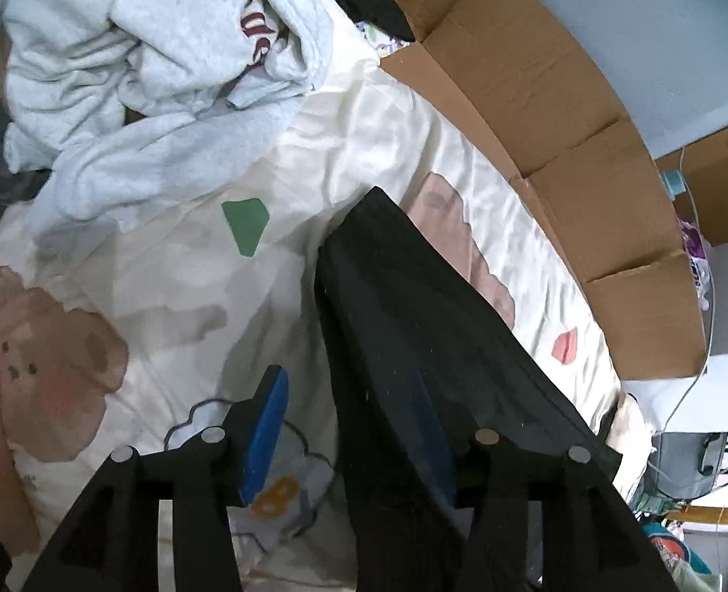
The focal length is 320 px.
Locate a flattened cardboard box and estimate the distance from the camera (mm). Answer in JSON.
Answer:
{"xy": [557, 115], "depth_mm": 349}

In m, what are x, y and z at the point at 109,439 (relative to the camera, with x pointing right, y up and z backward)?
(-0.212, -0.123, -0.186)

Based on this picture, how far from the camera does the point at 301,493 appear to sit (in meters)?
0.240

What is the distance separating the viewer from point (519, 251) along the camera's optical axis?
387 mm

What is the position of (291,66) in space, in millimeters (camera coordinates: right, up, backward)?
(-55, 183, -203)

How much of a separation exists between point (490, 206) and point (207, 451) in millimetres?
400

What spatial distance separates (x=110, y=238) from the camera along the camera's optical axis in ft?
0.706

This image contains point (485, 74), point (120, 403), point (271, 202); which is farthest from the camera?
point (485, 74)

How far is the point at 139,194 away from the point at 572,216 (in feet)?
1.817

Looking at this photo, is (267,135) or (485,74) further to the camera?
(485,74)

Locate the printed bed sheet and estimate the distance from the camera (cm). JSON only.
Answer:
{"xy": [390, 151], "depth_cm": 32.8}

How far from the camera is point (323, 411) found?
26.3 cm

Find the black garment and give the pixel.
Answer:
(416, 318)

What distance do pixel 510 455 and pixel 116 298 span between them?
0.940ft

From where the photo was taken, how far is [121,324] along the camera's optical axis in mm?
210

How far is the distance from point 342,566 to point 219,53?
0.456m

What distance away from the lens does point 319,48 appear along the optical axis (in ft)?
0.692

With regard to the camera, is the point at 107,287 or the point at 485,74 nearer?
the point at 107,287

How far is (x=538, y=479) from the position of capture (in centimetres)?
6.4

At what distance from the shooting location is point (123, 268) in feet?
0.714
